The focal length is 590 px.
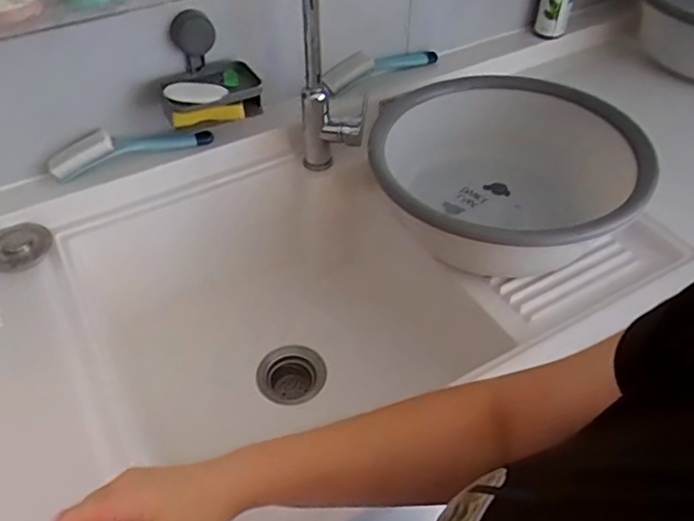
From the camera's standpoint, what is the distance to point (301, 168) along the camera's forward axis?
3.076ft

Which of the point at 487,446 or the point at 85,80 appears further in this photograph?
the point at 85,80

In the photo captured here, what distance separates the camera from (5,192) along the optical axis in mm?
809

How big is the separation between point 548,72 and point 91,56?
2.507 ft

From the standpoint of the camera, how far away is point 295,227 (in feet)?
3.159

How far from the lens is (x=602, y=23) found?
1061 mm

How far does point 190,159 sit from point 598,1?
0.747 meters

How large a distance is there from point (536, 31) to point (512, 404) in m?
0.820

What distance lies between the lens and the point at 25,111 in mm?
812

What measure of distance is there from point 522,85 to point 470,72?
176 mm

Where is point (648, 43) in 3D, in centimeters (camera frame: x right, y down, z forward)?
(48.2, -34.7, 94.3)

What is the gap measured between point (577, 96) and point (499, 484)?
0.678 m

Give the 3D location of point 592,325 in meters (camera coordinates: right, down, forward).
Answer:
(0.302, 0.080, 0.725)

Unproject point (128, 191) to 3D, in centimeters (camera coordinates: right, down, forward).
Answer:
(-32.4, -10.2, 87.3)

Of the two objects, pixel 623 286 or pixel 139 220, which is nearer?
pixel 623 286

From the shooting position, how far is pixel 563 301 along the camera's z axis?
76.0 centimetres

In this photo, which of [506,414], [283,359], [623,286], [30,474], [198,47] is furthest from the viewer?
[283,359]

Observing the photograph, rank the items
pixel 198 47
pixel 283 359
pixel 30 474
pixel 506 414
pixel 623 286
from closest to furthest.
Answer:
1. pixel 506 414
2. pixel 30 474
3. pixel 623 286
4. pixel 198 47
5. pixel 283 359

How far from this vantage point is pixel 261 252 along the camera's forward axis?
3.179ft

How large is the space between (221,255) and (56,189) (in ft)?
0.841

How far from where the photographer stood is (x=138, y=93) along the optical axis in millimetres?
838

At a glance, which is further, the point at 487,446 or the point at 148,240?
the point at 148,240

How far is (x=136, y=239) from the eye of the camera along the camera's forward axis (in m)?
0.894
